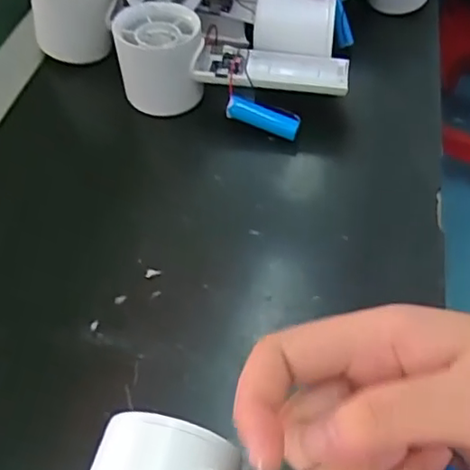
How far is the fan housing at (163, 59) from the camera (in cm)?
42.2
